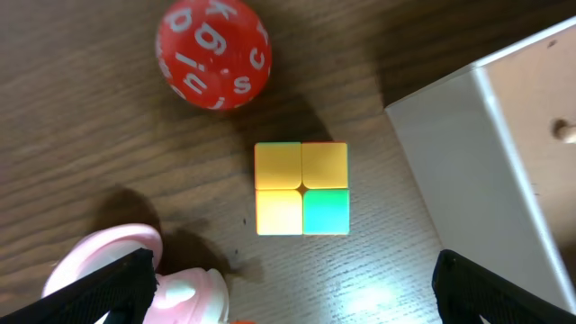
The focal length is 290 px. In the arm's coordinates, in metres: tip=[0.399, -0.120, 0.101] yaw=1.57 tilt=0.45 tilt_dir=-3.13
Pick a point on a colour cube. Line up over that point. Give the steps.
Colour cube: pixel (301, 179)
Spot straight below the gripper: (289, 226)
Gap right in the picture ≈ 0.006 m
Gap up in the picture ≈ 0.025 m
Picture right, in the arm's axes = (cos(yaw), sin(yaw)) = (cos(1.57), sin(1.57)) = (0.001, 1.000)
Picture up, in the arm's axes = (-sin(yaw), cos(yaw)) = (-1.000, 0.001)
Move = gap right × picture right + gap up × picture up = 0.006 × (0.001, 1.000) + 0.025 × (-1.000, 0.001) = (-0.025, 0.006) m
New position = tip + move = (0.399, -0.120) + (-0.025, 0.006) = (0.374, -0.114) m
Distance to move = √((-0.025)² + 0.006²) = 0.026 m
Lined up to begin with (within 0.02 m)? 0.026 ≥ 0.02, so no
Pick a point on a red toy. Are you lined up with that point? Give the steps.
Red toy: pixel (212, 41)
Spot straight below the gripper: (289, 226)
Gap right in the picture ≈ -0.037 m
Gap up in the picture ≈ 0.091 m
Picture right, in the arm's axes = (cos(yaw), sin(yaw)) = (cos(1.57), sin(1.57)) = (0.001, 1.000)
Picture up, in the arm's axes = (-sin(yaw), cos(yaw)) = (-1.000, 0.001)
Move = gap right × picture right + gap up × picture up = -0.037 × (0.001, 1.000) + 0.091 × (-1.000, 0.001) = (-0.091, -0.037) m
New position = tip + move = (0.399, -0.120) + (-0.091, -0.037) = (0.308, -0.157) m
Distance to move = √((-0.091)² + (-0.037)²) = 0.098 m
Lined up (within 0.02 m)? 0.098 ≥ 0.02, so no
